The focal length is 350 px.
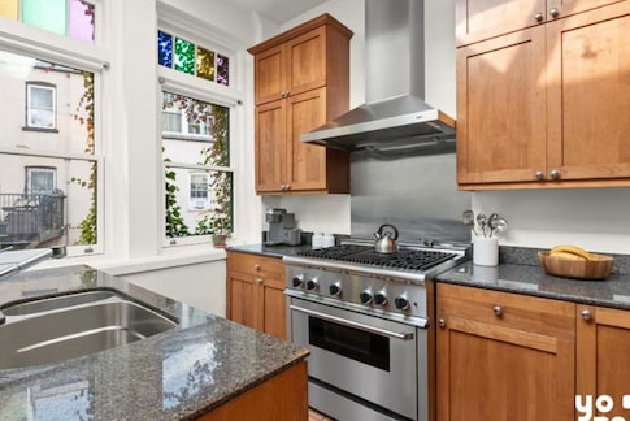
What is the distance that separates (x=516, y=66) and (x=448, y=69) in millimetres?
636

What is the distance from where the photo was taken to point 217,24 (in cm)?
296

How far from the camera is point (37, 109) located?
2197 mm

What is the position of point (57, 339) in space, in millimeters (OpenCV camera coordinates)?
(-947, 474, 1302)

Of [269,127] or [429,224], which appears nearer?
[429,224]

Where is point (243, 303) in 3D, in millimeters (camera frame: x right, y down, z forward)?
(-576, 742, 2861)

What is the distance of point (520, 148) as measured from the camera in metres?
1.79

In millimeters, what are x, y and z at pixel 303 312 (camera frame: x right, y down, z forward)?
(-75, 638, 2247)

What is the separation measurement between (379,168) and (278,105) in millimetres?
986

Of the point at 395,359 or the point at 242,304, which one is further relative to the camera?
the point at 242,304

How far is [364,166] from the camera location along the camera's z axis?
2778 mm

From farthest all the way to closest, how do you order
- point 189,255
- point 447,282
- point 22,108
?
point 189,255 > point 22,108 > point 447,282

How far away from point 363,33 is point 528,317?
2327mm

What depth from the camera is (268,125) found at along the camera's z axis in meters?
3.00

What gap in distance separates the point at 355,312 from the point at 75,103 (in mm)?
2291

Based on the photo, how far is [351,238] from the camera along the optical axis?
2.87 meters

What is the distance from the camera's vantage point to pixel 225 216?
10.9 feet

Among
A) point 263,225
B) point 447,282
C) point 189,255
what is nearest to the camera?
point 447,282

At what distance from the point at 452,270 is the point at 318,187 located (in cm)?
115

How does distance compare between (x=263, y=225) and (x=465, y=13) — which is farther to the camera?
(x=263, y=225)

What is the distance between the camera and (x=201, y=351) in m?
0.88

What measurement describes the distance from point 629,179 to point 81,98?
314 centimetres

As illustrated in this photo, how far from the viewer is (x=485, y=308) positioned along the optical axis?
5.46 ft
